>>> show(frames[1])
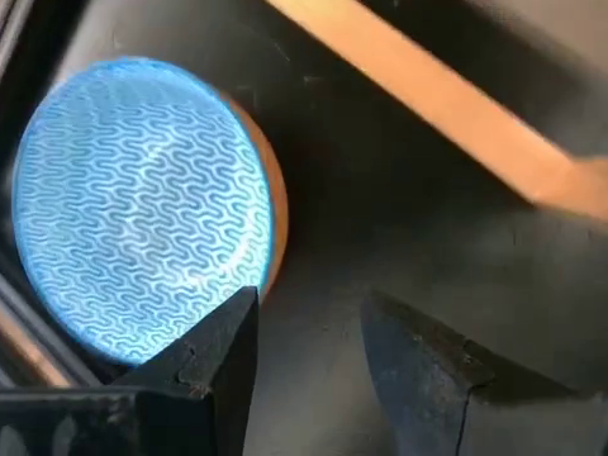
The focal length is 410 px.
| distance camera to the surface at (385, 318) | 8.8 cm. |
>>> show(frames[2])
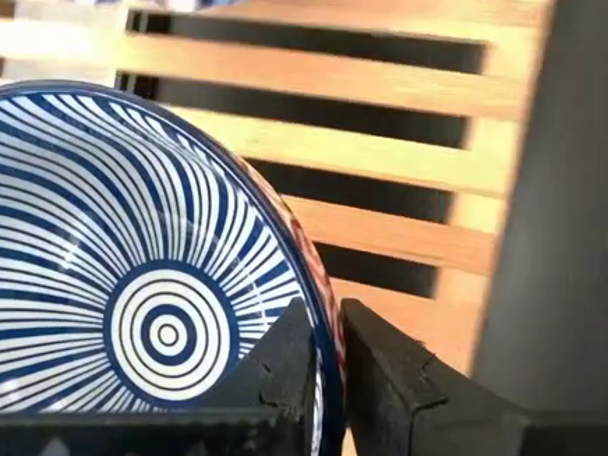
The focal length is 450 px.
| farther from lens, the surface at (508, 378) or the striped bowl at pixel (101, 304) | The surface at (508, 378). |
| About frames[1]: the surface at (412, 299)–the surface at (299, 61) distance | 12.1 cm. |
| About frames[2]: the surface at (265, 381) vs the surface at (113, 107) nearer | The surface at (265, 381). |
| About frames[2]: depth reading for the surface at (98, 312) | 13.7 cm. |
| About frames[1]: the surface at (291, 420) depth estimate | 22.2 cm. |
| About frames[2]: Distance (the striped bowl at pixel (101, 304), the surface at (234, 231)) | 5.1 cm. |
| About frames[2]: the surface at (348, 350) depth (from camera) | 9.5 cm. |
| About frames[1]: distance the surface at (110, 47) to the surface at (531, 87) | 20.5 cm. |
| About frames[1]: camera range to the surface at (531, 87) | 16.8 cm. |
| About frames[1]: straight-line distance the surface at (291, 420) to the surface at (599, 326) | 15.0 cm. |
